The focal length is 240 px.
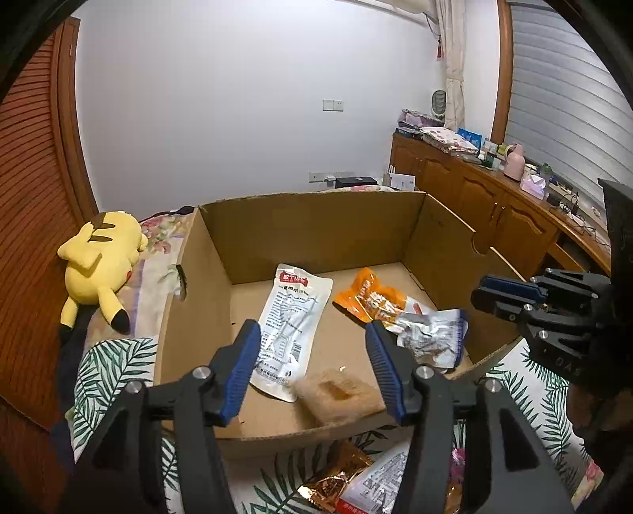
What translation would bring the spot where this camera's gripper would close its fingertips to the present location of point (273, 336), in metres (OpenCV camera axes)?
(-0.042, 0.042, 0.114)

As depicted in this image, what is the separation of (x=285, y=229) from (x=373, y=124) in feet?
6.41

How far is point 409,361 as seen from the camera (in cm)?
8.3

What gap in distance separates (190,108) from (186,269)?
1.69m

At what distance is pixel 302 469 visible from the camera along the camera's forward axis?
0.16 metres

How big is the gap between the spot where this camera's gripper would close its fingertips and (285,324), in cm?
13.7

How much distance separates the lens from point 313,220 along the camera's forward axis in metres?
0.30

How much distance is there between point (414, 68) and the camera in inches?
58.53

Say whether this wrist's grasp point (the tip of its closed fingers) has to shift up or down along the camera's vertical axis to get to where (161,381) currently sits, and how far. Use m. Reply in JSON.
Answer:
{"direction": "down", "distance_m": 0.029}

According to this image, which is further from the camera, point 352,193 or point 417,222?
point 417,222

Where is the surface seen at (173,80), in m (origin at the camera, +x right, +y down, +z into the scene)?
(-0.941, -1.218, 1.071)

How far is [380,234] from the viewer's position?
0.34 m

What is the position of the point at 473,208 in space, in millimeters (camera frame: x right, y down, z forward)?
(1029, -347, 1303)

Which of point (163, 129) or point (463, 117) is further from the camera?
point (463, 117)

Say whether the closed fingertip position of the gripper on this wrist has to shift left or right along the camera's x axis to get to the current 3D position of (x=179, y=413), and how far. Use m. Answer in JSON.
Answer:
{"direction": "left", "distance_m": 0.039}

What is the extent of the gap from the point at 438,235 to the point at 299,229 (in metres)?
0.19

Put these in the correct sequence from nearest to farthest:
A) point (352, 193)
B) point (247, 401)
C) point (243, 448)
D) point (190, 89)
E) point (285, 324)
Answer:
point (243, 448) → point (247, 401) → point (285, 324) → point (352, 193) → point (190, 89)

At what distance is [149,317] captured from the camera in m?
0.56

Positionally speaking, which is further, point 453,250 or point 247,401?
point 453,250

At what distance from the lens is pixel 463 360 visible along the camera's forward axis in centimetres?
24.1

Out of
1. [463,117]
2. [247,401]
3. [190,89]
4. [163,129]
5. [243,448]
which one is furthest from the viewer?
[463,117]

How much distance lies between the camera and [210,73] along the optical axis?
3.761 feet

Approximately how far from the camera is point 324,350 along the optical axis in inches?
10.23

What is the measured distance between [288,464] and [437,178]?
1860 millimetres

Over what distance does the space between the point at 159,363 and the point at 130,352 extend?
0.19 metres

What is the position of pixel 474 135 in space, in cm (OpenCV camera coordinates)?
(123.3, -97.8, 137.9)

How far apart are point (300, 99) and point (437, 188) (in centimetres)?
120.8
